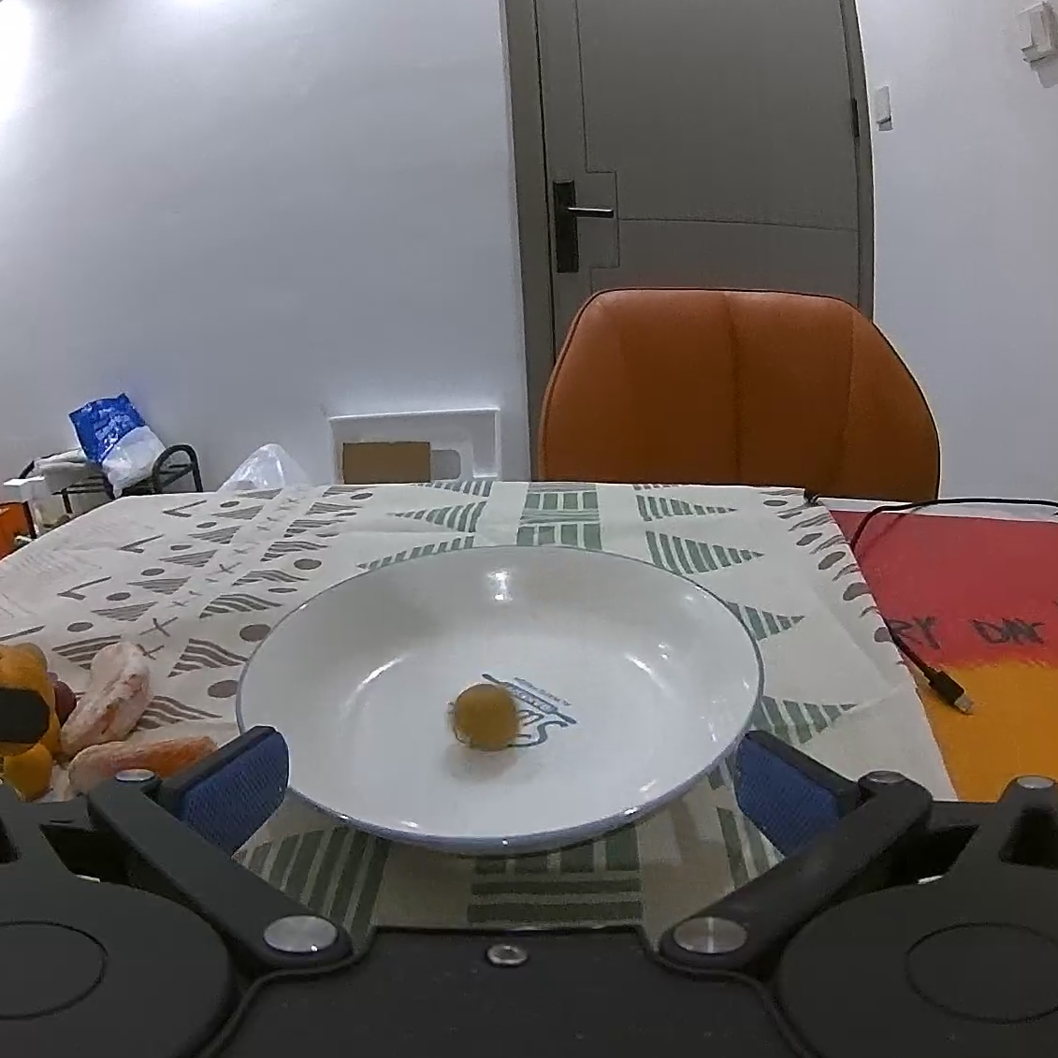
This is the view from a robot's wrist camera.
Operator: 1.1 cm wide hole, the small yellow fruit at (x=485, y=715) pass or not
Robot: no
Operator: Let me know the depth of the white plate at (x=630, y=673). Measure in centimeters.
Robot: 30.7 cm
